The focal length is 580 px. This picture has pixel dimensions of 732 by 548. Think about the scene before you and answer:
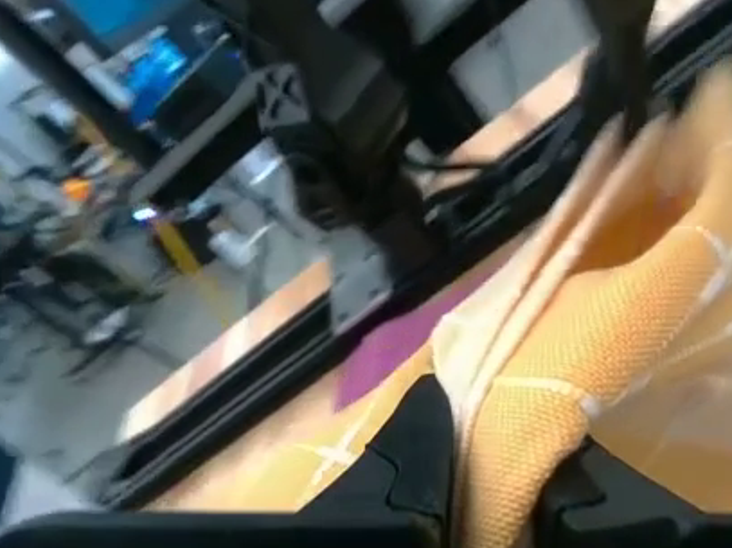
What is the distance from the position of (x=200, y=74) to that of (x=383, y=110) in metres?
0.48

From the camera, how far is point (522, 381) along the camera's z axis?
7.8 cm

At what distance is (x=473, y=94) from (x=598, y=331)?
2.318ft

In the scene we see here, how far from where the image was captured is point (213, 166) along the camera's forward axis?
80.1cm

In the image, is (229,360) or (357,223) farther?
(229,360)

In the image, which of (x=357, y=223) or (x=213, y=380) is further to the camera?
(x=213, y=380)

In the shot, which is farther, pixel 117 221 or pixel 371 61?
pixel 117 221

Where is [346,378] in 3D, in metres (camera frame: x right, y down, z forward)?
(-0.013, 0.074, 0.412)

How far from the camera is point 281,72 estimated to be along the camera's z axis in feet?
1.07

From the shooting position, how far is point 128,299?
382.2cm

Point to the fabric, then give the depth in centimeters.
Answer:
(554, 390), 7.5 centimeters

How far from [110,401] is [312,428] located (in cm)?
304.0

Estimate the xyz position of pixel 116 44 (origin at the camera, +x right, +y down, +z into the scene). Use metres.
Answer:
(-0.284, -0.262, 0.696)

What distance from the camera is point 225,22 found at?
1.041 feet

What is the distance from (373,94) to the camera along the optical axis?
34.4 centimetres

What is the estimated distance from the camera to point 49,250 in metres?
3.63

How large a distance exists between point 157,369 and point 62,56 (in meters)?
2.42

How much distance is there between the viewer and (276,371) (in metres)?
0.46
